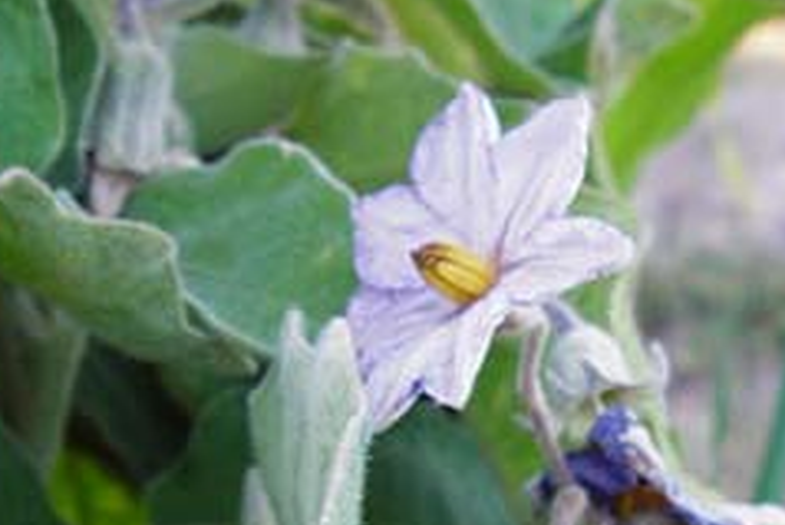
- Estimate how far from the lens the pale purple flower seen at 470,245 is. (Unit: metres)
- about 0.516 m
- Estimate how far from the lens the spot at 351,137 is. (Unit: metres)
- about 0.621 m
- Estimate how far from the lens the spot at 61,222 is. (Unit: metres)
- about 0.508 m
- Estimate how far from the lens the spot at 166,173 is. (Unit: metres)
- about 0.565 m
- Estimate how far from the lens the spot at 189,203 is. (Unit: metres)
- about 0.562 m
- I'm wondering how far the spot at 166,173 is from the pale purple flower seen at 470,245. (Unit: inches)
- about 2.7 in
